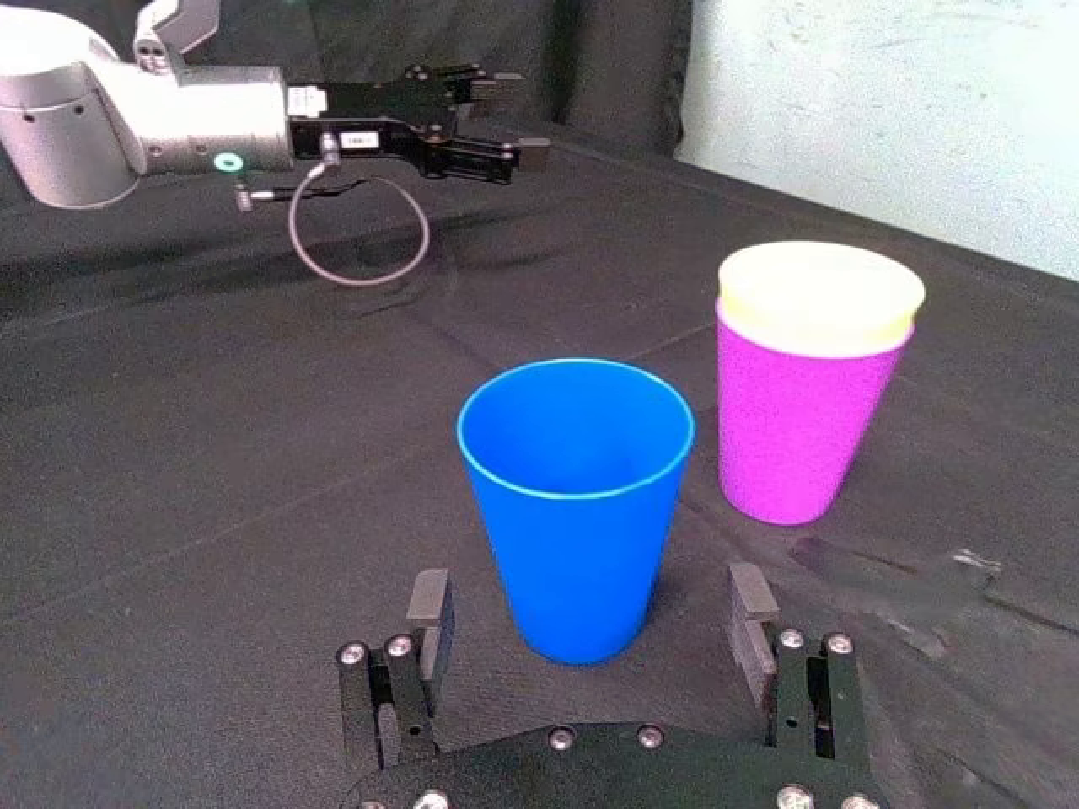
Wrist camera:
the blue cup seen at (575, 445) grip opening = 5.5 centimeters
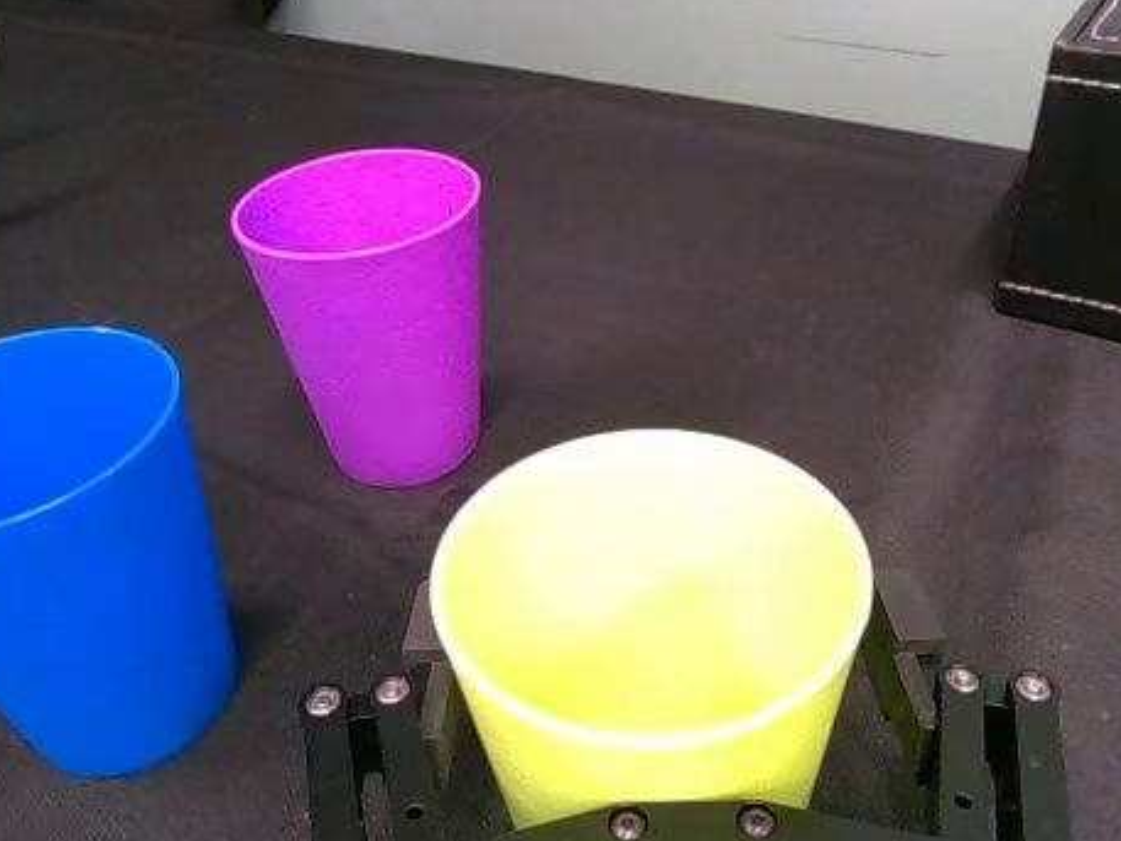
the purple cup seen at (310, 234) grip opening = 5.2 centimeters
